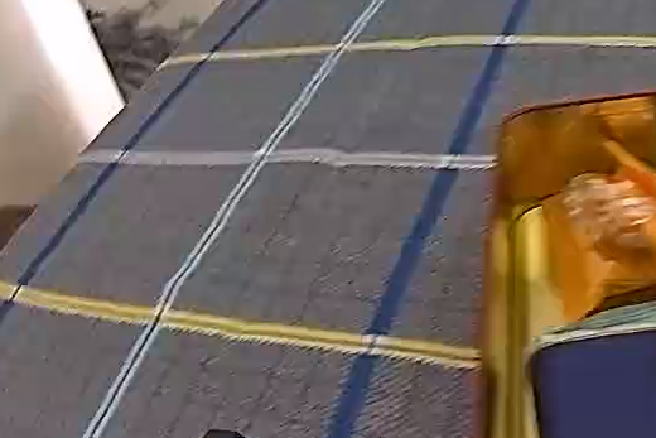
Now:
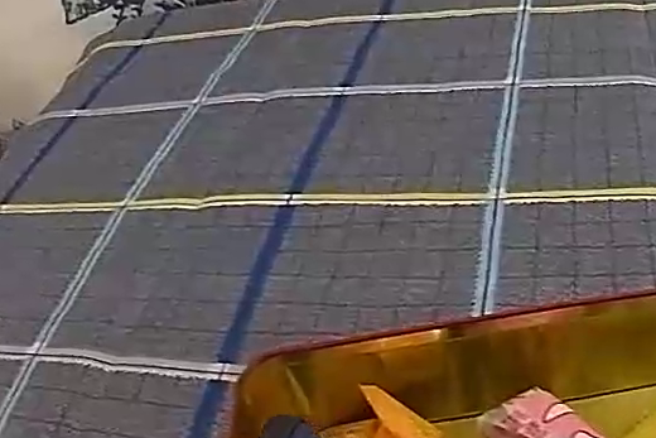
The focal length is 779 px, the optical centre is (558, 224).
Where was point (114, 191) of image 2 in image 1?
[327, 38]
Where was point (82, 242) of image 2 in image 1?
[301, 75]
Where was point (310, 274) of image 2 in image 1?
[528, 93]
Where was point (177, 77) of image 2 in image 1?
out of view
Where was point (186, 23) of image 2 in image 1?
out of view
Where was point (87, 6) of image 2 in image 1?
out of view
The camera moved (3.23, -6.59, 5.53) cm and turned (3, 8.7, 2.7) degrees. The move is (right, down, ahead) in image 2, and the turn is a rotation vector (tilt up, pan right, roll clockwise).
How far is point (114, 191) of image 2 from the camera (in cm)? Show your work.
Same point in image 1: (327, 38)
Lens distortion: too large to triangulate
Depth: about 39.2 cm
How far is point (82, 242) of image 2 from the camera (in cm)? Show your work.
Same point in image 1: (301, 75)
Lens distortion: too large to triangulate
Depth: about 35.6 cm
